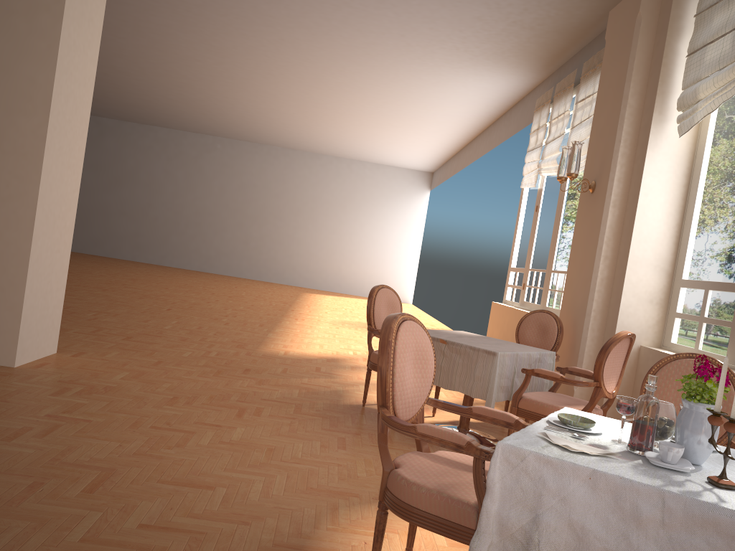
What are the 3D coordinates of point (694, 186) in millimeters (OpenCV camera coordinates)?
(2315, -688, 4507)

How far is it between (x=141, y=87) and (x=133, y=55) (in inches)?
101

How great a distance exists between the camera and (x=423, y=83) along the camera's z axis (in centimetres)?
1006

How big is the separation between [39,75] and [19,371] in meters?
1.99

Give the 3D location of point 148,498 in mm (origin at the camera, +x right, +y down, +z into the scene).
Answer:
(-892, 878, 2599)

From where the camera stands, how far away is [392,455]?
3710mm

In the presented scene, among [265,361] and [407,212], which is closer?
[265,361]

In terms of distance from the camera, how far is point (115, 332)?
6.32 metres

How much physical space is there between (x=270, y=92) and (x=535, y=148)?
19.7 feet

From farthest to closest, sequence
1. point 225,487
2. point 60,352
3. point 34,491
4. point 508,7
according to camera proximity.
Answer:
point 508,7
point 60,352
point 225,487
point 34,491

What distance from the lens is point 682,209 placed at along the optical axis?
15.1 feet

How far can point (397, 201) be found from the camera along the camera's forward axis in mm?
19056

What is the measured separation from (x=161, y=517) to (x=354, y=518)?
791 mm

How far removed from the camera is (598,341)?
4.78 meters

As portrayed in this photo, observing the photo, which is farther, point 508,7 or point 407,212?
point 407,212

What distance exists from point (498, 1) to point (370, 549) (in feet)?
19.6

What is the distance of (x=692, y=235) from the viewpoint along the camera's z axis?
14.6 feet

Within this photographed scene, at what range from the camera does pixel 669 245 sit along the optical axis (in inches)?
181

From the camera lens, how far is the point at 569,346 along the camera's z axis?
5.02 metres

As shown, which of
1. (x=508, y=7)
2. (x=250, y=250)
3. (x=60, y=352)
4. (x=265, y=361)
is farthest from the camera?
(x=250, y=250)

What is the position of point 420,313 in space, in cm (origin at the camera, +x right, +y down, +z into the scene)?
(130, 76, 1569)

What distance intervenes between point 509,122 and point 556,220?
387 centimetres

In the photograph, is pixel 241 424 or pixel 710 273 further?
pixel 710 273
